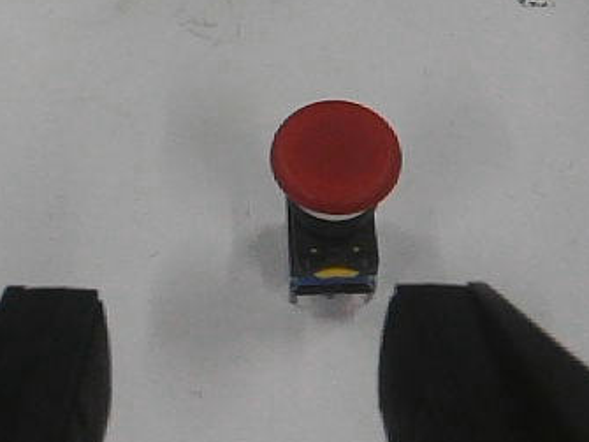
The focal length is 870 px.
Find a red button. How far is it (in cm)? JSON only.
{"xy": [334, 154], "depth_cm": 25.3}
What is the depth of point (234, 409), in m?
0.290
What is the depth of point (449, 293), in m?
0.109
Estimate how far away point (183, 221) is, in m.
0.327
